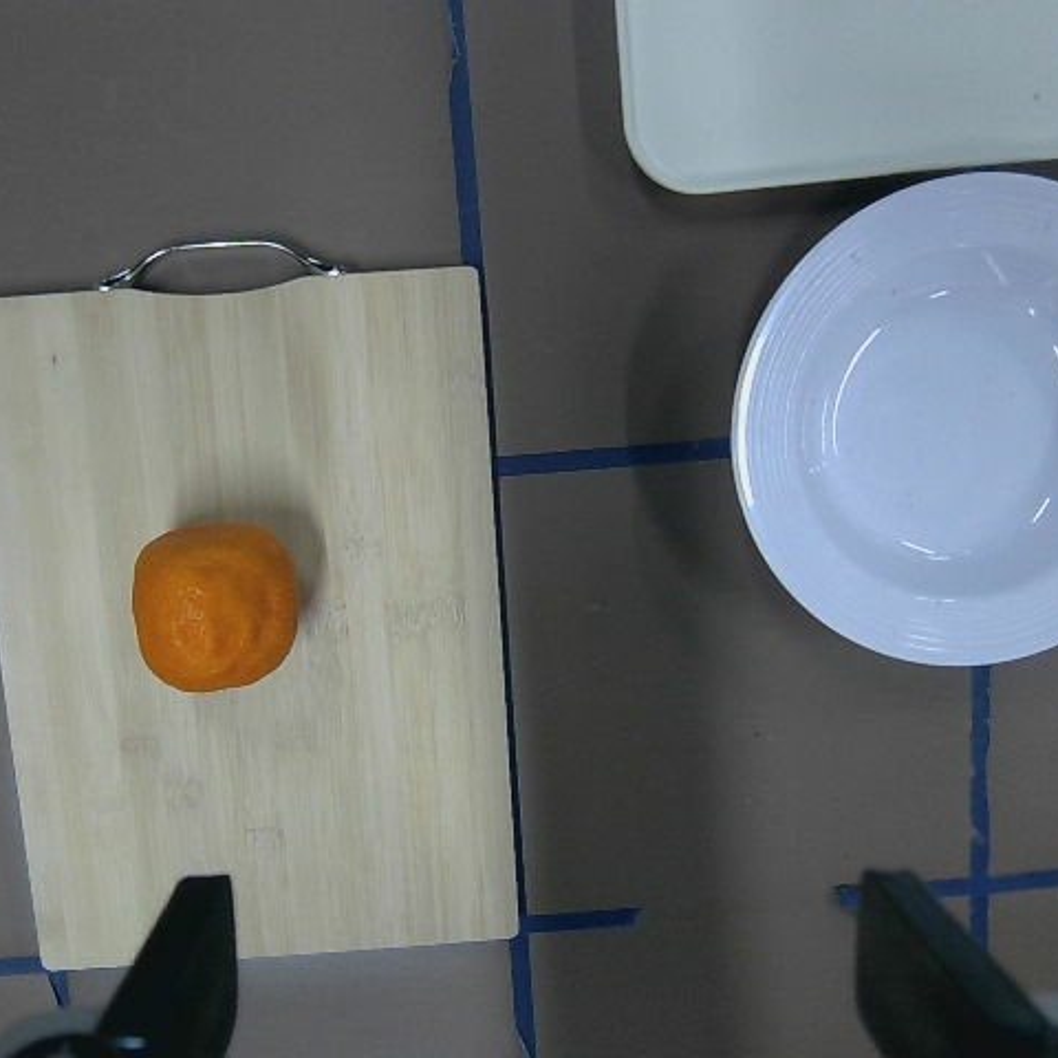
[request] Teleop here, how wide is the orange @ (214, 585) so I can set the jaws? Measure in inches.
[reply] About 2.7 in across.
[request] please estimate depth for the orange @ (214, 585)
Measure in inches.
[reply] 16.7 in, roughly.
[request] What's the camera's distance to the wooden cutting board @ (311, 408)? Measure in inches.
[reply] The camera is 19.0 in from the wooden cutting board @ (311, 408).
